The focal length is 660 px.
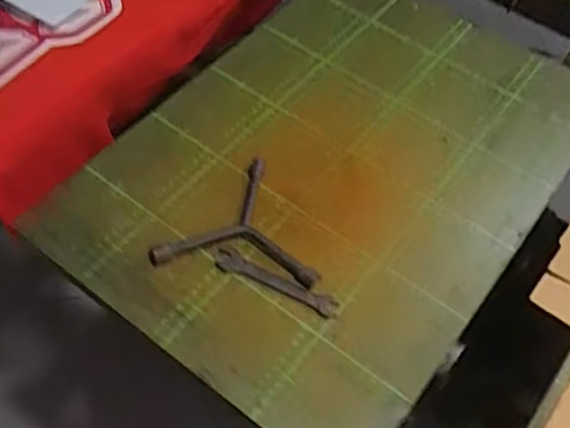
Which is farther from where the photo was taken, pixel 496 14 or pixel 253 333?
pixel 496 14

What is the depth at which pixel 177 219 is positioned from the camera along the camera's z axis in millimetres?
663

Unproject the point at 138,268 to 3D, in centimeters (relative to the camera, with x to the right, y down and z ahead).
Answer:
(-13.6, 5.0, 60.2)

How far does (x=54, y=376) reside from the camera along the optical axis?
5.151 feet

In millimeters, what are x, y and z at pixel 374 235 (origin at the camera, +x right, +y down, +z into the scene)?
(89, 22, 663)

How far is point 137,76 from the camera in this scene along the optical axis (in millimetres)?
808

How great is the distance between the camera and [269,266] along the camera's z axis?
630 mm

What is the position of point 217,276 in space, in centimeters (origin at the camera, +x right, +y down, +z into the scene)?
(-6.4, 5.8, 61.2)

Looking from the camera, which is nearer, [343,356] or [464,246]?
[343,356]

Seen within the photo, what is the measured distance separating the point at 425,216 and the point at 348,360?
7.17 inches

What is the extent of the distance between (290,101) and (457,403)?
0.675 metres

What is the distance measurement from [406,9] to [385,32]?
2.24 inches

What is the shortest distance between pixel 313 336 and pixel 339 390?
5.4 cm

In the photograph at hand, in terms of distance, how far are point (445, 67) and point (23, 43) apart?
50.6 centimetres

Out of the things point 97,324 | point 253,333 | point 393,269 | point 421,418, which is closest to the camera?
point 253,333

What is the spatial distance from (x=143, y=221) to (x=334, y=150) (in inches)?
8.69

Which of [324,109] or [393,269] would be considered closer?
[393,269]

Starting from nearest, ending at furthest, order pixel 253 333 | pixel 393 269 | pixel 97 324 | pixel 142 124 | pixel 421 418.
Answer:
pixel 253 333
pixel 393 269
pixel 142 124
pixel 421 418
pixel 97 324

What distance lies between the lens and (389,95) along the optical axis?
0.778m

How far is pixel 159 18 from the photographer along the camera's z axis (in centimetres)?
79.8

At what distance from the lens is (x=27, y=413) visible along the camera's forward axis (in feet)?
5.092

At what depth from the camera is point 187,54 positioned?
2.785 ft

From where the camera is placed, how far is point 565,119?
30.91 inches
